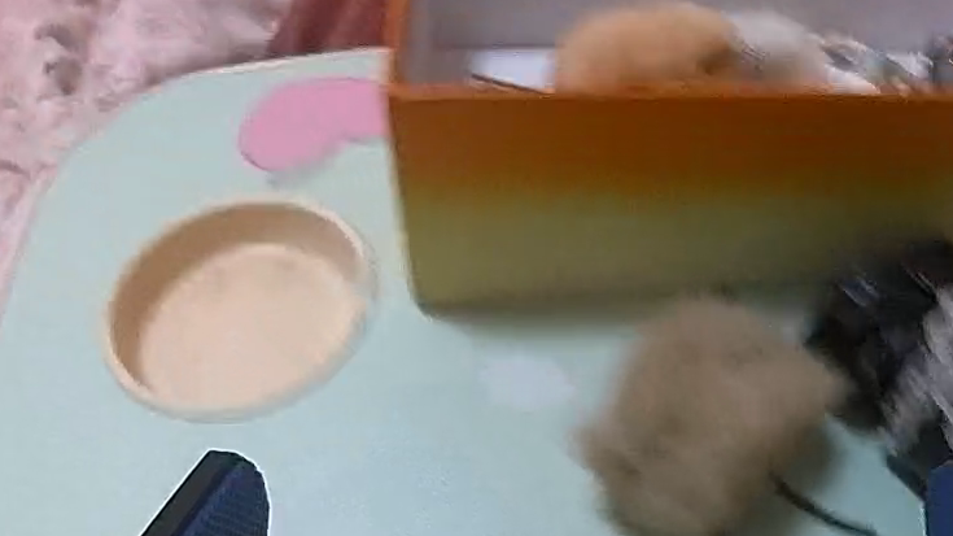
[request] The left gripper takes the tan fur ball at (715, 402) and the right gripper takes the orange box at (542, 192), both held across their width. Which gripper is closed further, right arm or left arm?
[reply] left arm
[request] Which image half, right or left, should the arm drop a lid in so it is on the other side from the tan fur ball?
[reply] left
[request] Which of the tan fur ball or the orange box at (542, 192) would be the wrong answer to 'which is smaller in real life?'
[reply] the orange box
